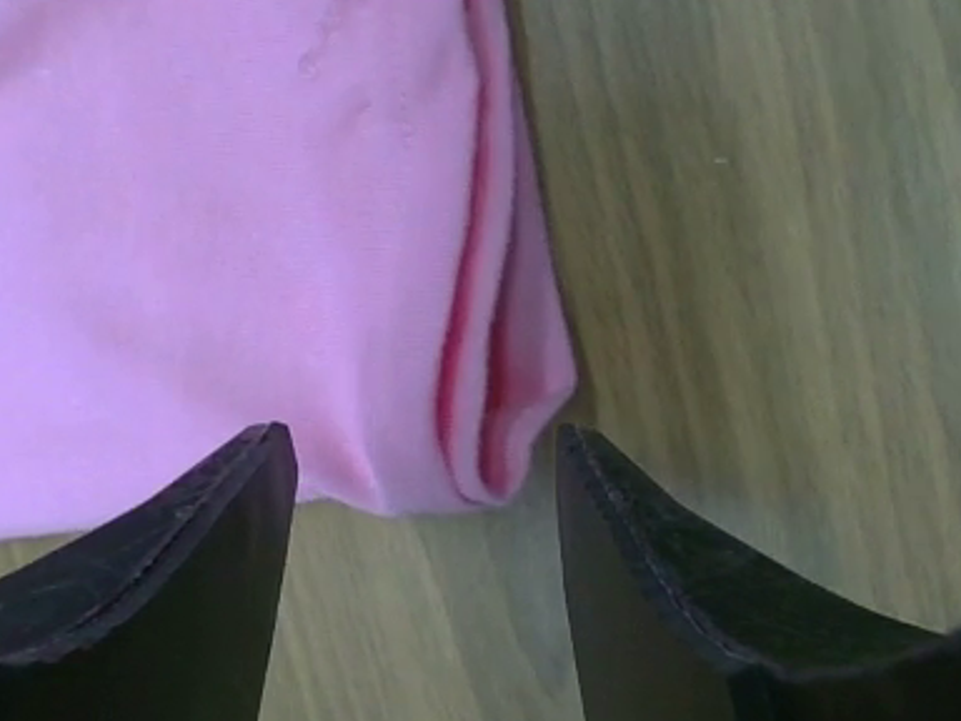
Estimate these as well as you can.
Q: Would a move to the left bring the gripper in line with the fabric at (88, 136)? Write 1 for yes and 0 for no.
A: 1
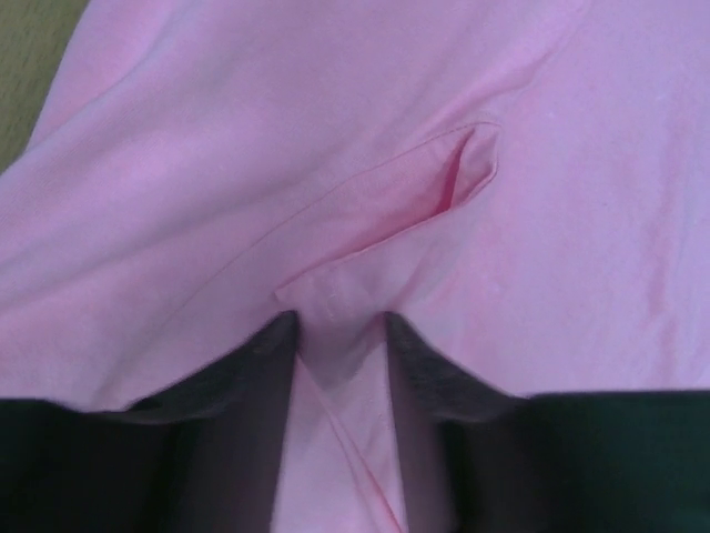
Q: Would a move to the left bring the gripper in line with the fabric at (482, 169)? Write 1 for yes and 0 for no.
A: 0
